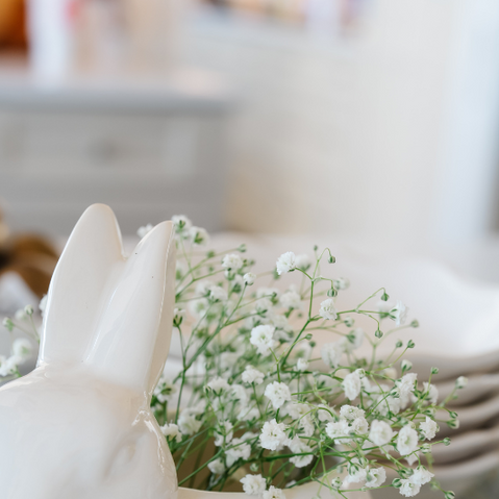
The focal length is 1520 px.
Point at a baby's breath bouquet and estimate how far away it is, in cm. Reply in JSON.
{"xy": [284, 382], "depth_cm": 54.1}
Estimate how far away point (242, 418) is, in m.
0.527
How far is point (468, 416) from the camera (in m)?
0.642
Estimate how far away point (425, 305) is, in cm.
72.9
